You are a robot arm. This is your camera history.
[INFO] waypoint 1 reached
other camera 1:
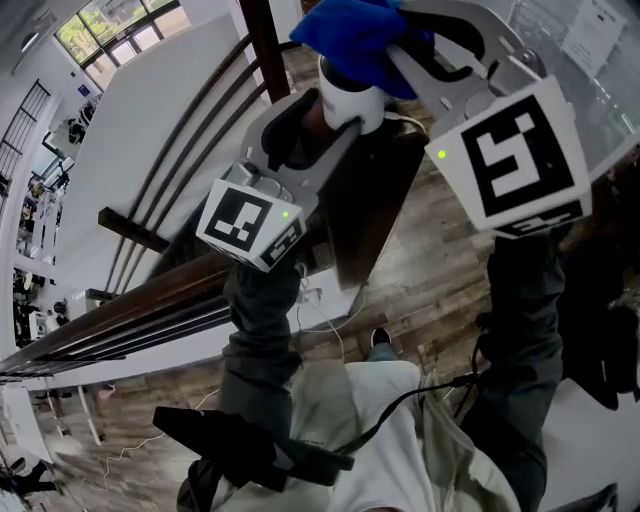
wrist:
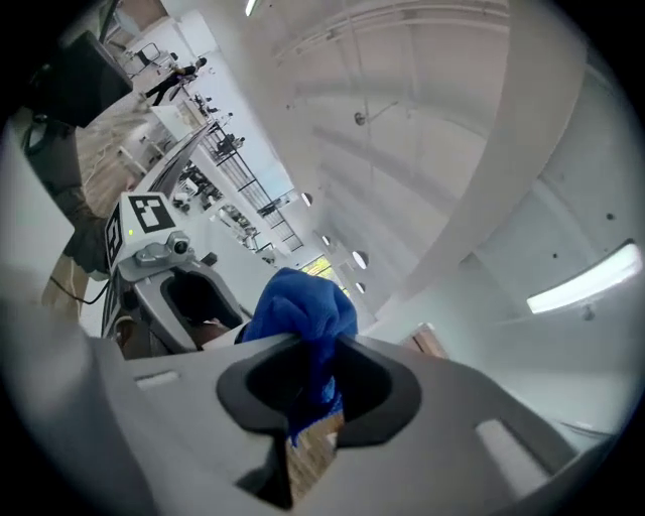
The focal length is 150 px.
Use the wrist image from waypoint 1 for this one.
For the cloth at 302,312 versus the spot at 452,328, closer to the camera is the cloth at 302,312.
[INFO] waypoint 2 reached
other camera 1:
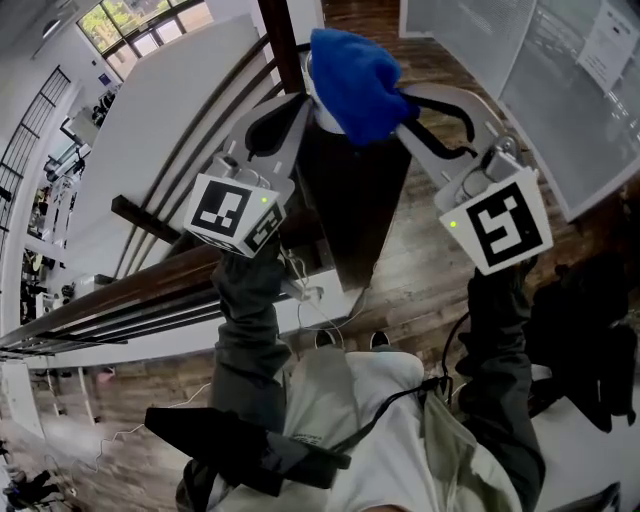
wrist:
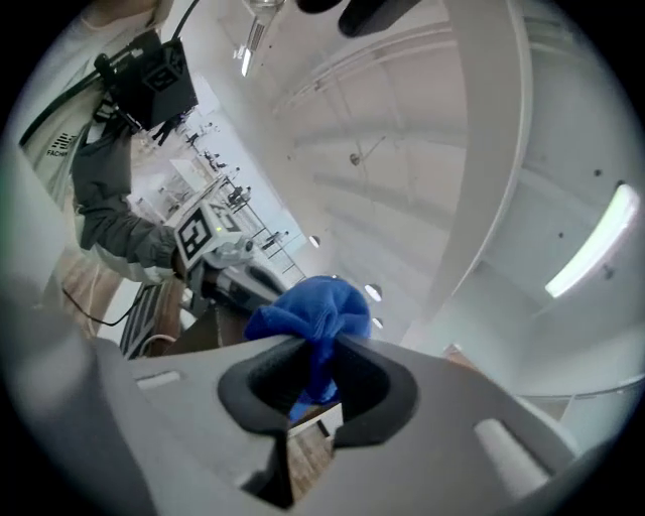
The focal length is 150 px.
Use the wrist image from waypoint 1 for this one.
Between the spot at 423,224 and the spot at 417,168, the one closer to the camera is the spot at 417,168.
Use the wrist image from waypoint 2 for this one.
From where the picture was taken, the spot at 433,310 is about five feet away.
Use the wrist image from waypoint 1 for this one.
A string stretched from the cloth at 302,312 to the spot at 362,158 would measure eleven feet.
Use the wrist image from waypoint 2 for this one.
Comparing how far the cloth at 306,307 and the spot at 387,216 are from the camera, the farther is the spot at 387,216.
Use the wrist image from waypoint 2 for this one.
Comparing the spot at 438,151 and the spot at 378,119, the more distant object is the spot at 378,119.
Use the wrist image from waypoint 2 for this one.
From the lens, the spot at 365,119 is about six feet away.
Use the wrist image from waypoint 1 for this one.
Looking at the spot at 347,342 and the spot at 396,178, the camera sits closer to the spot at 347,342.
